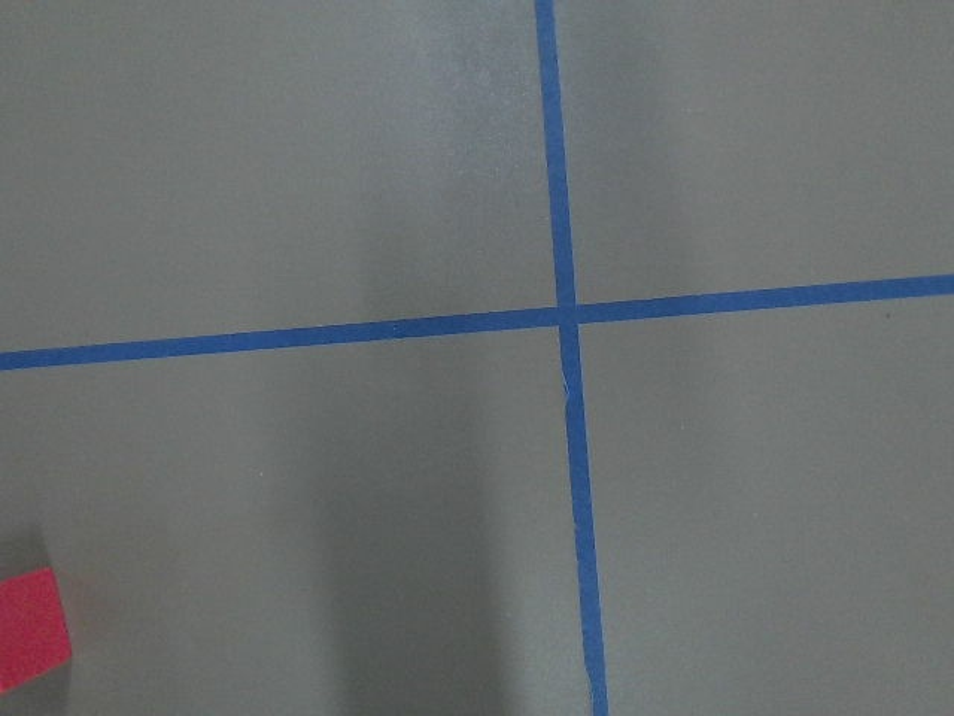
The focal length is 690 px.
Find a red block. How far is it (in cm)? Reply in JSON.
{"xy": [35, 640], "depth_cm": 35.2}
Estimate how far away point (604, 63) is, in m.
0.373
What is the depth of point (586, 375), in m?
0.364
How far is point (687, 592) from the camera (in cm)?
35.2
